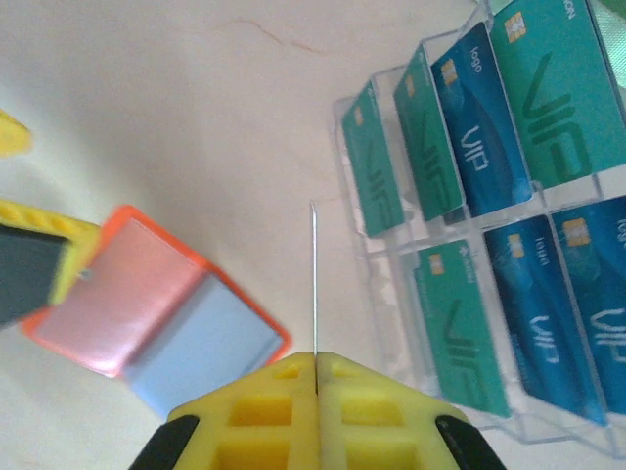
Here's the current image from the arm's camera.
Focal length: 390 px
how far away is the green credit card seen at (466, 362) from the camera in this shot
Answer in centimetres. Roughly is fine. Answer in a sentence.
Relative to the camera, the green credit card seen at (466, 362) sits at a depth of 19 centimetres.

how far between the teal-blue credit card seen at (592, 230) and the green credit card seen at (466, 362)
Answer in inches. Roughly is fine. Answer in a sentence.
distance from the teal-blue credit card seen at (592, 230) to the green credit card seen at (466, 362) is roughly 3 inches

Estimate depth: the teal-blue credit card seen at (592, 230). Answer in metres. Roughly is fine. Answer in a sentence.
The z-distance from the camera to the teal-blue credit card seen at (592, 230) is 0.16 metres.

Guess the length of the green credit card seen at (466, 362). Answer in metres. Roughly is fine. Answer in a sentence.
The maximum extent of the green credit card seen at (466, 362) is roughly 0.08 metres.

